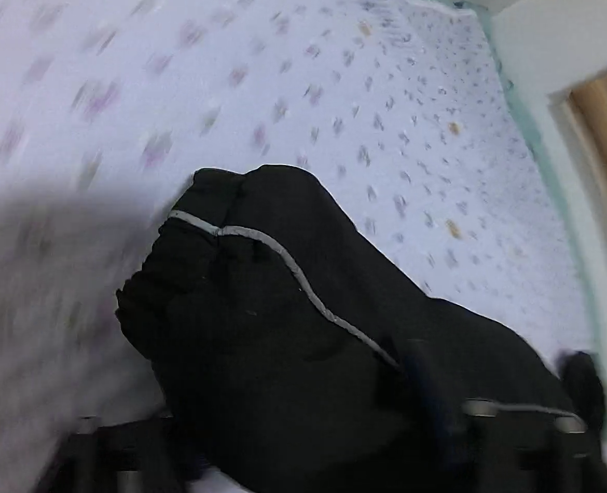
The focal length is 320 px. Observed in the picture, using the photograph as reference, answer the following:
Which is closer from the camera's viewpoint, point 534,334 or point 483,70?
point 534,334

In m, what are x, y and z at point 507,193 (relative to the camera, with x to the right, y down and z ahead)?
(0.290, -0.080, 0.387)

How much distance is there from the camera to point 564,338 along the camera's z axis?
41.2 centimetres

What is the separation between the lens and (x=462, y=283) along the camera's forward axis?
240 millimetres

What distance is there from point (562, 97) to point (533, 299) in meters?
0.629

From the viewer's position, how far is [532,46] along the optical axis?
55.3cm

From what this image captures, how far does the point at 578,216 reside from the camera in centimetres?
63.9

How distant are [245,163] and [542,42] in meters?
0.888

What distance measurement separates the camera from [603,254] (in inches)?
23.81

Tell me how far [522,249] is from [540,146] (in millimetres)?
441

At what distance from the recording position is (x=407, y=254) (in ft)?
0.691

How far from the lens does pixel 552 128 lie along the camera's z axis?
2.014ft

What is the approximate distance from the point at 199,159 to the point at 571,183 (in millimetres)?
913

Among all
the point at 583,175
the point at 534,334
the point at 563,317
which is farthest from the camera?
the point at 583,175

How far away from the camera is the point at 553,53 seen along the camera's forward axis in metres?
0.520

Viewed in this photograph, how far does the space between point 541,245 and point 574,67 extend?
55.4 cm

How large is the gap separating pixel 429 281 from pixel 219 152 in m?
0.164

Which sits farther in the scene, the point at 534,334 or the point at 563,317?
the point at 563,317

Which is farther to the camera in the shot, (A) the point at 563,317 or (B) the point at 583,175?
(B) the point at 583,175

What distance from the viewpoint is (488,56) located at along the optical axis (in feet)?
1.694

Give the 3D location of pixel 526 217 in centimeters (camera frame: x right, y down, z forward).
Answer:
(34.1, -4.9, 40.5)

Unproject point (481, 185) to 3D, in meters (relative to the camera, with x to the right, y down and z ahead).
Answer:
(0.211, -0.076, 0.335)

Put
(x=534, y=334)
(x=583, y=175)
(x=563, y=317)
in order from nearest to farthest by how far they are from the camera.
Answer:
(x=534, y=334)
(x=563, y=317)
(x=583, y=175)
